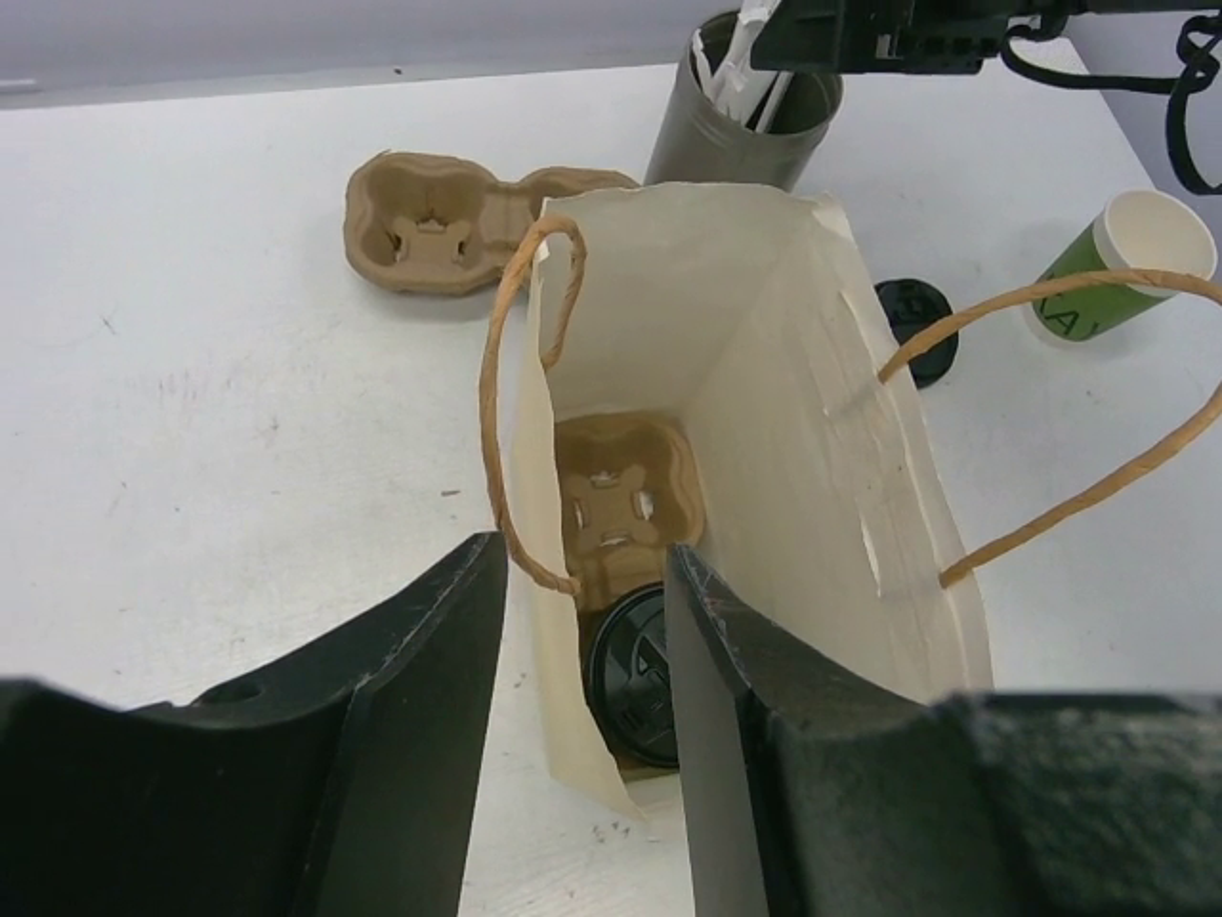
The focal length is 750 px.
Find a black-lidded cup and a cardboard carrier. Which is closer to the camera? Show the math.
Black-lidded cup: at (640, 660), depth ≈ 36.0 cm
Cardboard carrier: at (621, 497), depth ≈ 51.3 cm
Compare the depths: 36.0 < 51.3
Answer: black-lidded cup
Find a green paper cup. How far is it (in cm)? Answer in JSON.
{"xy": [1158, 234], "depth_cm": 54.6}
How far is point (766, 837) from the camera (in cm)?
6.0
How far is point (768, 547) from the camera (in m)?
0.399
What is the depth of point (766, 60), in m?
0.384
